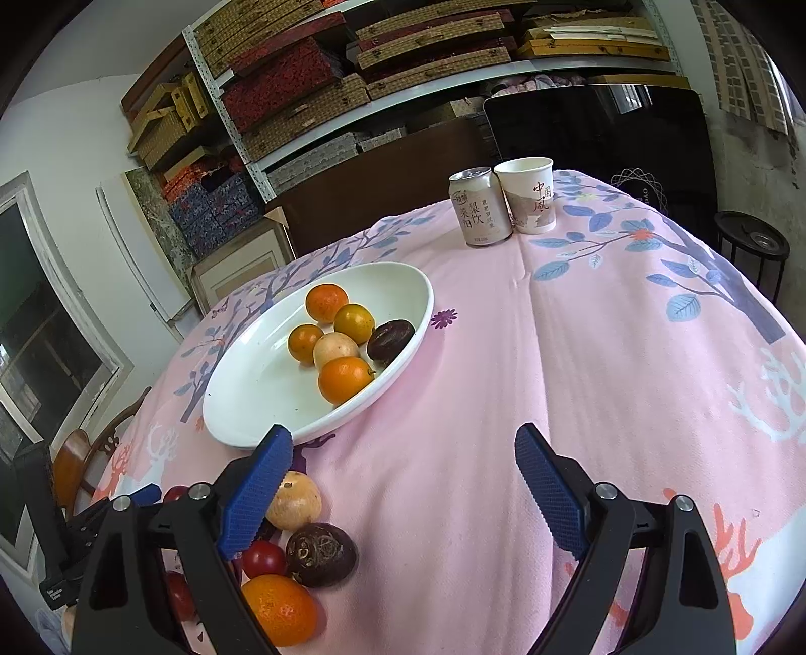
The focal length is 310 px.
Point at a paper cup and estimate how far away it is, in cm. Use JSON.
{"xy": [527, 183], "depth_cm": 29.0}
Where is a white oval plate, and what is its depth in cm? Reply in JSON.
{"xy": [258, 387], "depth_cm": 30.2}
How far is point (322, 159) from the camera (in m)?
1.040
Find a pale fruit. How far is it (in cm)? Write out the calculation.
Pixel: (334, 346)
Edges: (313, 356), (354, 340)
Size in the image = √((354 − 313)² + (356 − 340)²) = 44 px
Real size ≈ 3.6 cm
Depth = focal length × real size / size in the image = 310 × 3.6 / 44 = 25.4 cm
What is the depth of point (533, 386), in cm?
18.6
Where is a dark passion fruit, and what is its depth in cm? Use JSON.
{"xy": [320, 553], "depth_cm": 13.2}
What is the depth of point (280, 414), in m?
0.253
